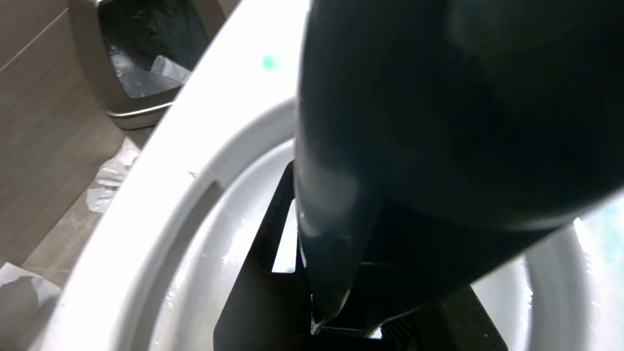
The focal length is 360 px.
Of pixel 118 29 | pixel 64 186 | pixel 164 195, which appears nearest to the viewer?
pixel 164 195

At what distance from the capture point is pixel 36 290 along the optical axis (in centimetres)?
60.7

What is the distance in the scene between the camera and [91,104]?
620 millimetres

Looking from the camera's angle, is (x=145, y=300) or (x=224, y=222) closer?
(x=145, y=300)

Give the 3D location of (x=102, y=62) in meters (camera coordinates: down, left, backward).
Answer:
(-0.141, 0.259, -0.439)

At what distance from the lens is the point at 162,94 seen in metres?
0.44

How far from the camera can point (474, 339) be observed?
0.07m

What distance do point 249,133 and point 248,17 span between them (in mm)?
102

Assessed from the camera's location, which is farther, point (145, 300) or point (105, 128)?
point (105, 128)

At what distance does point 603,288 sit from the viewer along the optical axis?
0.781 feet

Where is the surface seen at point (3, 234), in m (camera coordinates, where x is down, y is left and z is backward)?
(0.096, 0.502, -0.565)

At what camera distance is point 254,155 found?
0.989 feet

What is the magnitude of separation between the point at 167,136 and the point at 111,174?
0.51 meters

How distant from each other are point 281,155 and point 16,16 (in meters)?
0.41

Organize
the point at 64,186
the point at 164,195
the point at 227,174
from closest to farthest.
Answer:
the point at 164,195 < the point at 227,174 < the point at 64,186

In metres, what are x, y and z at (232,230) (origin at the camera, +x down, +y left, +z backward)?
(0.050, 0.072, -0.323)

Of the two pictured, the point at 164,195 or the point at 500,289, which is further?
the point at 500,289

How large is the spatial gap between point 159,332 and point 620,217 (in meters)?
0.35

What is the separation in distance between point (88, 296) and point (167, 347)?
3.48 inches

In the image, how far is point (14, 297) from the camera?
59.9 cm

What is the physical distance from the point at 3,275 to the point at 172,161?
1.905 ft

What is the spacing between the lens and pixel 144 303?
243 mm

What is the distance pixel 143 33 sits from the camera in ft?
1.82
